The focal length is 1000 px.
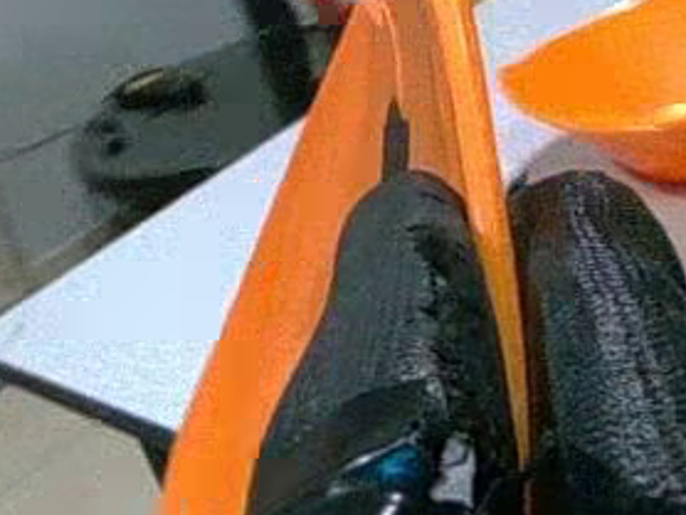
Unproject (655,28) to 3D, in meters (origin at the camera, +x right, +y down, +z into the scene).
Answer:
(0.165, -0.120, 0.508)

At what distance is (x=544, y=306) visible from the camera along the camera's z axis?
76 mm

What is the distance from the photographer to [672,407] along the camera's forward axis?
0.210ft

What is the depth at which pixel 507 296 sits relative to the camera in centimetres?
7.8

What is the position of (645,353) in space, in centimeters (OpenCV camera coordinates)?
(2.0, 0.6, 6.8)

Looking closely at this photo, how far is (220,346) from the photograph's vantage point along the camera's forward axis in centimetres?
26.0

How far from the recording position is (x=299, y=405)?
0.070 m

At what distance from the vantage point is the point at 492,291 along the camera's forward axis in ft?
0.255

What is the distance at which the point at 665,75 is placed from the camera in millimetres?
499

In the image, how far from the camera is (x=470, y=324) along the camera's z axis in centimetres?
6.8

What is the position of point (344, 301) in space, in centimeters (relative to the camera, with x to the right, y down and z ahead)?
(0.0, 0.3, 7.5)

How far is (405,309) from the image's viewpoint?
2.72 inches
